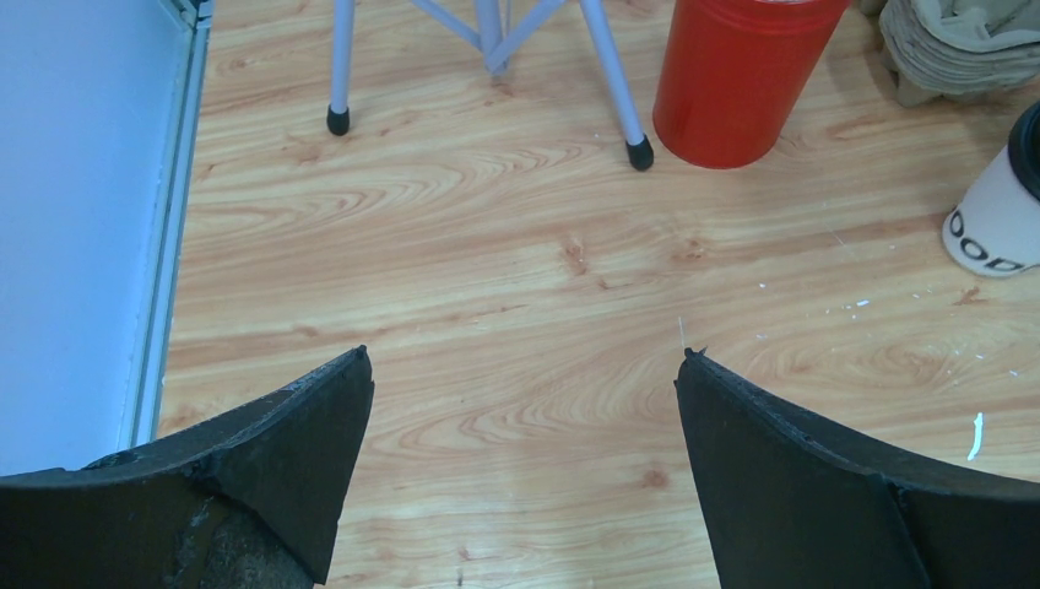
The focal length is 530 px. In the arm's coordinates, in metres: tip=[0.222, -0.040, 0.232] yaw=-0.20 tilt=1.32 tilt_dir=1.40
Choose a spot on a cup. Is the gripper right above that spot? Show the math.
Cup: at (991, 227)
Where the gripper would land: (556, 464)
Offset right in the image ≈ 0.293 m
Offset up in the image ≈ 0.146 m
Image right, in the arm's axes = (cos(yaw), sin(yaw)) = (cos(-0.20), sin(-0.20)) = (0.980, -0.199)
Image up, in the arm's axes = (-sin(yaw), cos(yaw)) = (0.199, 0.980)
Move = offset right · image right + offset up · image up = 0.293 · (0.980, -0.199) + 0.146 · (0.199, 0.980) = (0.316, 0.085) m
Target = tip + move = (0.222, -0.040) + (0.316, 0.085) = (0.538, 0.045) m
Distance to move = √(0.316² + 0.085²) = 0.327 m
Lined up (within 0.02 m)? 0.327 ≥ 0.02, so no
